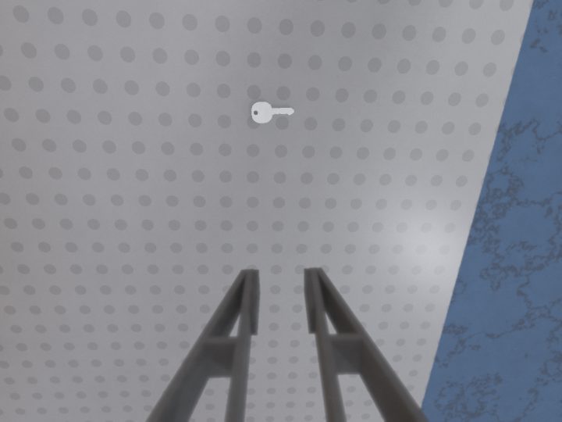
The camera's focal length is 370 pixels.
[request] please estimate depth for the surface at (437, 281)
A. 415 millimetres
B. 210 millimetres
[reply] A
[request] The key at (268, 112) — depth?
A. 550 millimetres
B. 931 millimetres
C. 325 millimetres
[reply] C
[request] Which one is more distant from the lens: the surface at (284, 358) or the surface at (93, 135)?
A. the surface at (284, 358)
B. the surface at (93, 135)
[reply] A
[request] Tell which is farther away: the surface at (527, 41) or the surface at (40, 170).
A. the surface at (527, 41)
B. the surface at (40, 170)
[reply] A
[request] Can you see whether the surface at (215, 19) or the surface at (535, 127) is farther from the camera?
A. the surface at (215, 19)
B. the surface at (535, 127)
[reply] B
